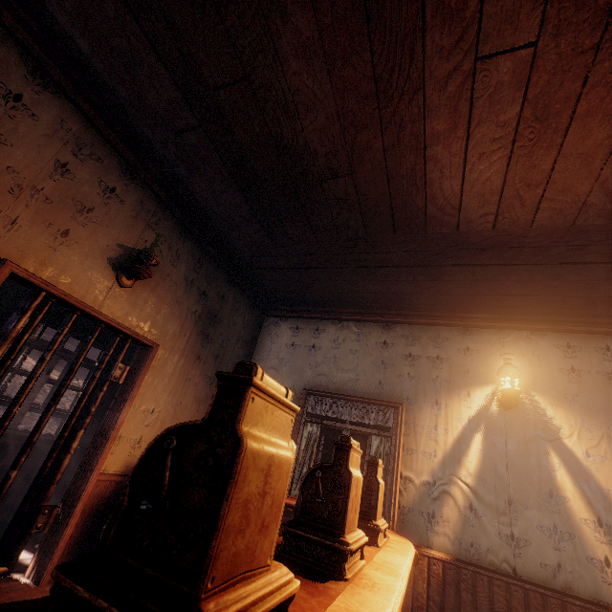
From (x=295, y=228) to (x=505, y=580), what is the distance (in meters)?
4.48

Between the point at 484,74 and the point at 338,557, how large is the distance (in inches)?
119

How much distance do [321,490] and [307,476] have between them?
11 centimetres

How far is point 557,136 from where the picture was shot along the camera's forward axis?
230 cm

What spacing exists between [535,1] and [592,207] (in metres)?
1.81

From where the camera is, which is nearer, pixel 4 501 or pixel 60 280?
pixel 60 280

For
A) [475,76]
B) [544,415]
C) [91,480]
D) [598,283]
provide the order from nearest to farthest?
[475,76], [91,480], [598,283], [544,415]

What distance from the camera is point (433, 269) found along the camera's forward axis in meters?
3.95

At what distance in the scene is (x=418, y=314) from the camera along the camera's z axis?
4930 millimetres

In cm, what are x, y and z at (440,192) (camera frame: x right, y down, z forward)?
(129, -109, 295)

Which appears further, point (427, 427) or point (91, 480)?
point (427, 427)

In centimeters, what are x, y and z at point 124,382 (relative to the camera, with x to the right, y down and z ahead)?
(-204, 87, 345)

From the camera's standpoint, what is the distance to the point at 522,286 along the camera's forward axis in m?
3.86

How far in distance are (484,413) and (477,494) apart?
97 centimetres

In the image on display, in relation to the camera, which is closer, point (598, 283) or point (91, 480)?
point (91, 480)

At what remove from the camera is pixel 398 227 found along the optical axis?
346 cm

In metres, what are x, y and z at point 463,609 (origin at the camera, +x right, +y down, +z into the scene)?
(1.64, 3.16, 3.18)

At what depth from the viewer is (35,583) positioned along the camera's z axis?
262 cm

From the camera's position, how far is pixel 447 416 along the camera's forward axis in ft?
13.6

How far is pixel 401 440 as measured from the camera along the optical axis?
13.5 feet

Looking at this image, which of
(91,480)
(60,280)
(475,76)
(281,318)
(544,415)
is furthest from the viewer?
(281,318)

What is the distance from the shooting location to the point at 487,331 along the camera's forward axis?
179 inches

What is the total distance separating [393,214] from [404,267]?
946 mm
